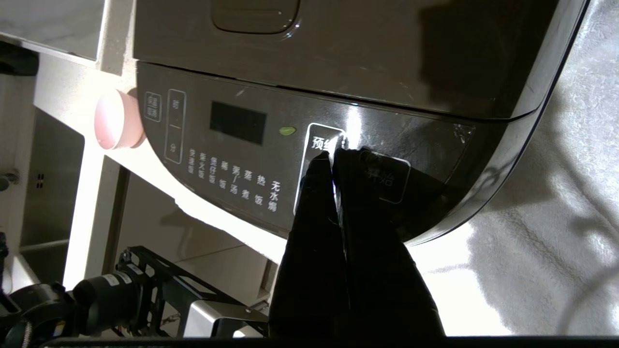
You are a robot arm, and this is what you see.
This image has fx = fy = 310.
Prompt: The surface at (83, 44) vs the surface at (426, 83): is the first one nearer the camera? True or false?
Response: false

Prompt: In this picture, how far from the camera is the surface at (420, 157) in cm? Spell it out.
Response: twelve centimetres

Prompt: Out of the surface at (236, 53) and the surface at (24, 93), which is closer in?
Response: the surface at (236, 53)

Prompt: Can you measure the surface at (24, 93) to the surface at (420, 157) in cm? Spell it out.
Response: one hundred twenty-one centimetres

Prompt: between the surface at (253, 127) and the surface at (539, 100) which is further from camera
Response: the surface at (253, 127)

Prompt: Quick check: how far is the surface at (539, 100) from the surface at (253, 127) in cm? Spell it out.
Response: twelve centimetres

